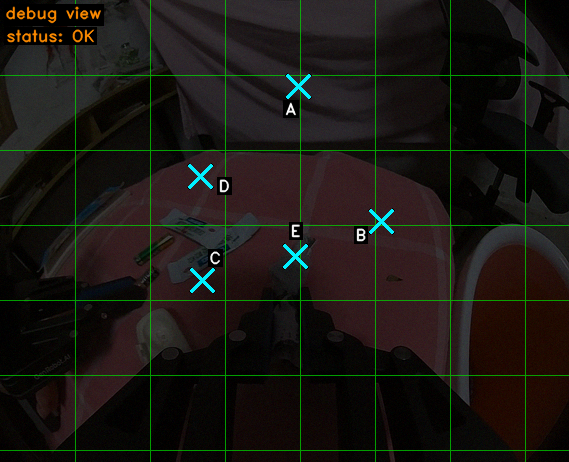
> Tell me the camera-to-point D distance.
22.7 cm
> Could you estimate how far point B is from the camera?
15.3 cm
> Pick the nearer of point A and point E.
point E
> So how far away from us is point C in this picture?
14.4 cm
